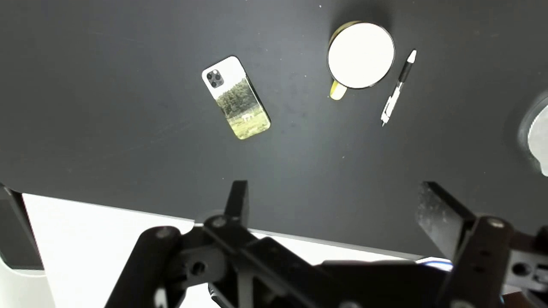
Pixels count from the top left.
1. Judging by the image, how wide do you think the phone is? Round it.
about 3 inches
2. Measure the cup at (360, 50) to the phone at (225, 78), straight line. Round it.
about 10 inches
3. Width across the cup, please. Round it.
about 4 inches
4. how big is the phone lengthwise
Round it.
about 6 inches
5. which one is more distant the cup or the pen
the pen
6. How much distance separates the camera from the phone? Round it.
about 23 inches
